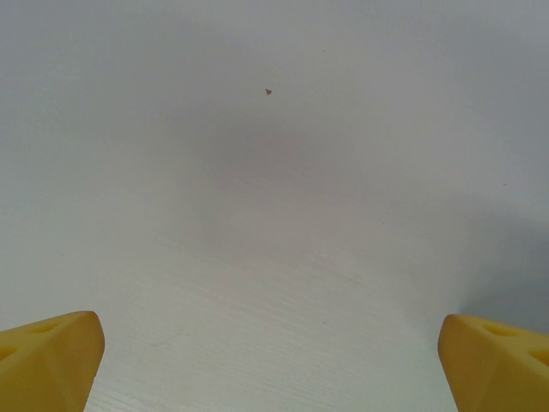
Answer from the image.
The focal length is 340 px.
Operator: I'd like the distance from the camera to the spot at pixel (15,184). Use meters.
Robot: 0.198
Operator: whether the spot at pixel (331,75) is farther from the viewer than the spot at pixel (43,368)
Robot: Yep.
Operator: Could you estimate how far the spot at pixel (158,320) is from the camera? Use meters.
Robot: 0.199
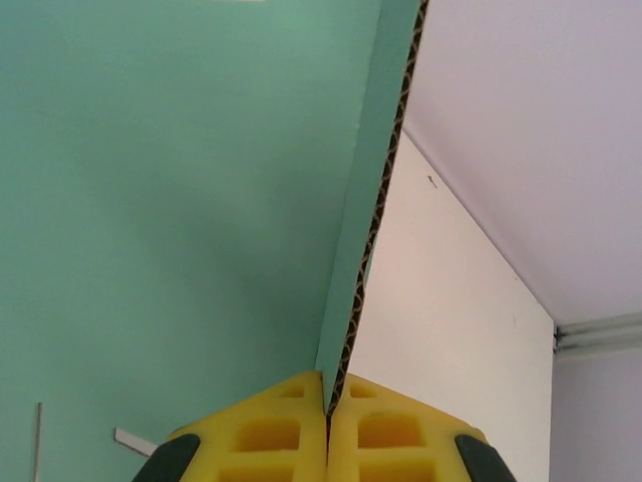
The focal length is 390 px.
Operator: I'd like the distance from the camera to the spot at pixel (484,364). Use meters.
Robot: 0.412
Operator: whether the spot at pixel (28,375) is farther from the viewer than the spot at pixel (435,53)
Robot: Nope.
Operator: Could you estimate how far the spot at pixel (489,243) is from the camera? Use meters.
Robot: 0.517
